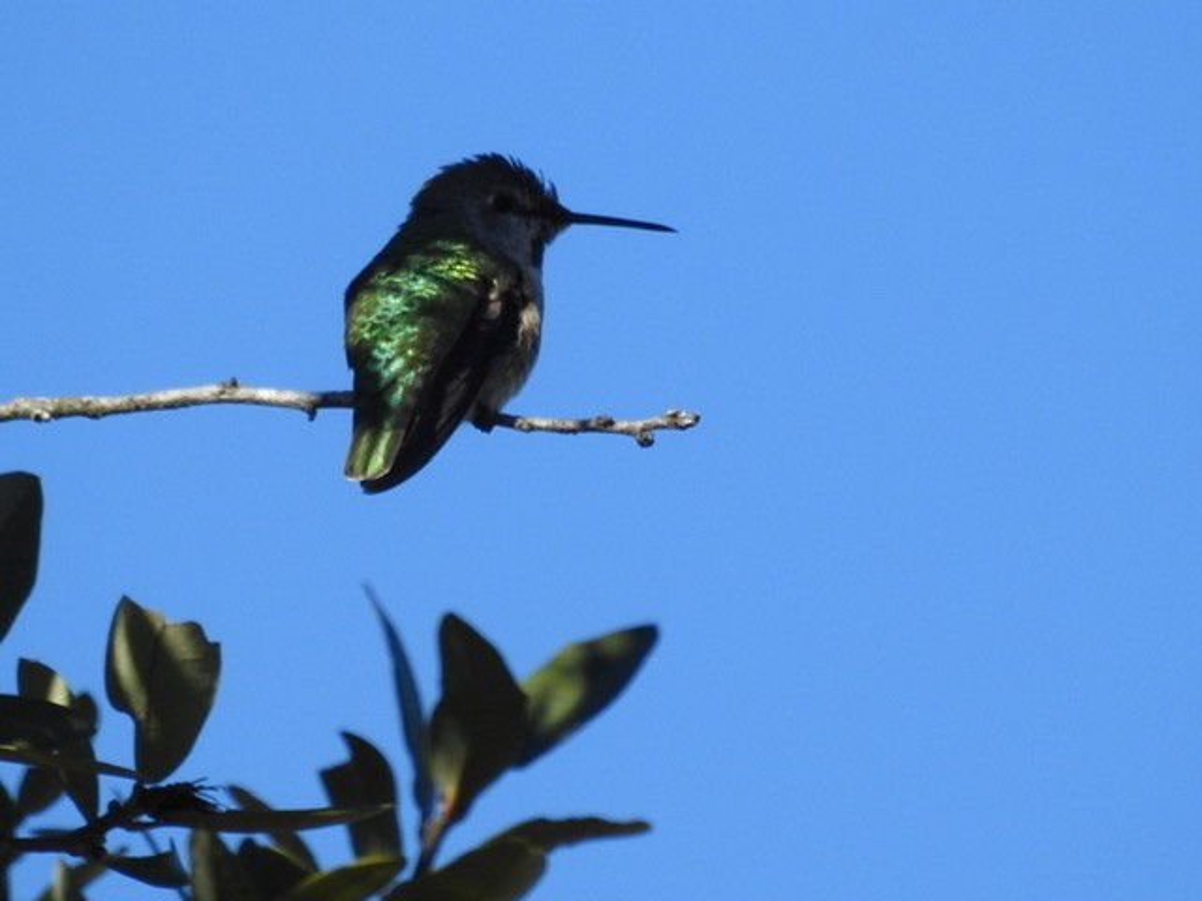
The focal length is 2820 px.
Question: Let me know the depth of the hummingbird. I need it in cm.
Answer: 49.2 centimetres

Question: i need the depth for pixel (8, 534)
I need it in cm.
Answer: 25.4 centimetres

Question: what is distance of pixel (447, 198) to the camera
I need it in cm.
Answer: 57.3 centimetres

Question: farther from camera: pixel (442, 355) or pixel (558, 704)?
Answer: pixel (442, 355)

